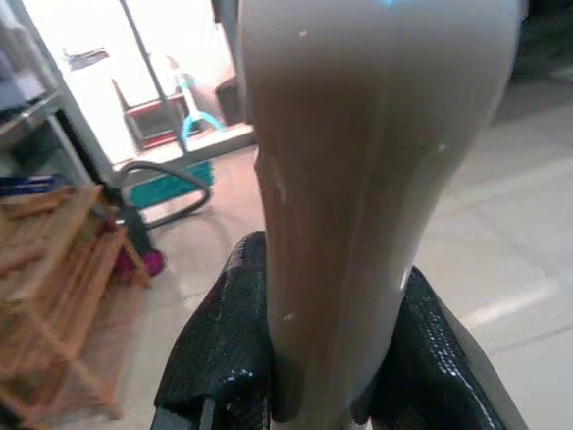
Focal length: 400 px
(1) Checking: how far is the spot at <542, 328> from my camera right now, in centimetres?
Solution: 96.4
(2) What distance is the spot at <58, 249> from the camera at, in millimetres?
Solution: 975
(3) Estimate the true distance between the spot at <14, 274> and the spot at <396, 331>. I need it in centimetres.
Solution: 110.0
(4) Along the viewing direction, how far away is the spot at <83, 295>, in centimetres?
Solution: 110.7
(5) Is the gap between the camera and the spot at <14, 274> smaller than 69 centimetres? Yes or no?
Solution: No
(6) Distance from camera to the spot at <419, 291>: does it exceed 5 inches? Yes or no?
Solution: No
